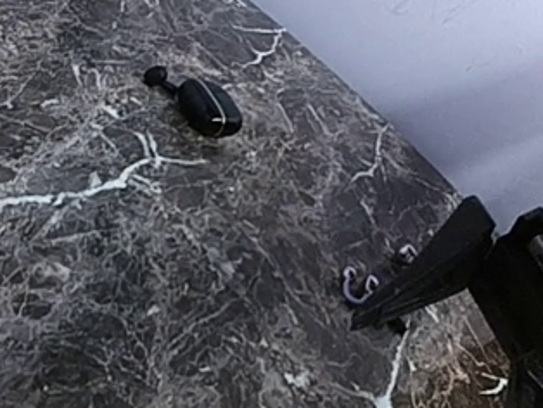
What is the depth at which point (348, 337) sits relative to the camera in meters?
0.39

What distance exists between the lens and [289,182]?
18.65 inches

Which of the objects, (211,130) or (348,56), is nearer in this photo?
(211,130)

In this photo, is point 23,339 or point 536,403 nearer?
point 23,339

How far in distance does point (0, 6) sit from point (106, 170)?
0.571ft

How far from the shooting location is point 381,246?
0.49m

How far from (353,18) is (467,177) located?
0.853 feet

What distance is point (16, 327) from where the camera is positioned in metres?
0.24

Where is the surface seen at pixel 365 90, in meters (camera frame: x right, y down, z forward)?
(0.129, -0.153, 0.794)

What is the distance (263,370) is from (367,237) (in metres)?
0.20

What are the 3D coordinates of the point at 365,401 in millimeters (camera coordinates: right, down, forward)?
(61, 122, 354)

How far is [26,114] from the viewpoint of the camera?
34.0 cm

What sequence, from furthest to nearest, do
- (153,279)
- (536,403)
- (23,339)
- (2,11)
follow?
1. (536,403)
2. (2,11)
3. (153,279)
4. (23,339)

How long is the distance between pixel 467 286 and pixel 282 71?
0.38 meters

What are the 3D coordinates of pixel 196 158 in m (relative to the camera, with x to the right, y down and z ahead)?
(-0.053, -0.032, 0.417)

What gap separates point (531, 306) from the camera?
0.865 feet

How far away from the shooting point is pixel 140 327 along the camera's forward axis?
0.947 ft

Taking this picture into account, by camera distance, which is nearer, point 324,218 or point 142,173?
point 142,173

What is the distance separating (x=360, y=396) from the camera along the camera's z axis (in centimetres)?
35.4

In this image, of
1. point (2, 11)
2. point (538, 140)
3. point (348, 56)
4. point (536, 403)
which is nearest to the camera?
point (2, 11)

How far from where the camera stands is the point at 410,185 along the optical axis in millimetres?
627

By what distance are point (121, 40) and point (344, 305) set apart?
27.6 cm

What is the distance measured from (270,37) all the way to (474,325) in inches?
15.41
